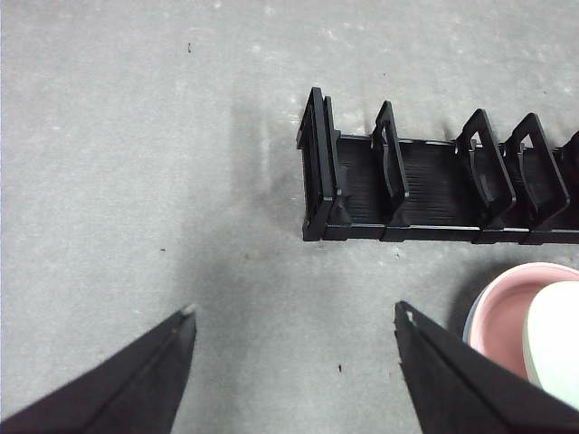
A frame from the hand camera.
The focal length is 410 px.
To point the jaws dead-on at the green plate at pixel <557, 344>, how much should they move horizontally and vertically in the gripper's frame? Report lengths in cm. -> right by 21 centimetres / down by 14 centimetres
am i left of the rack at pixel <435, 184>
True or false? -> true
Question for the scene: gripper goes 40 centimetres ahead in its facing direction — is the pink plate at pixel <516, 312> still beyond it? True or false? -> false
For alignment with the pink plate at pixel <516, 312>, what lateral step should the arm take? Report lengths in cm. -> right by 20 centimetres
How far ahead along the tool axis is the rack at pixel <435, 184> from the TCP? Report lengths in cm. -> 32 centimetres
Would the green plate at pixel <557, 344> remain out ahead of the end effector after it moves 30 centimetres forward? True or false? -> false
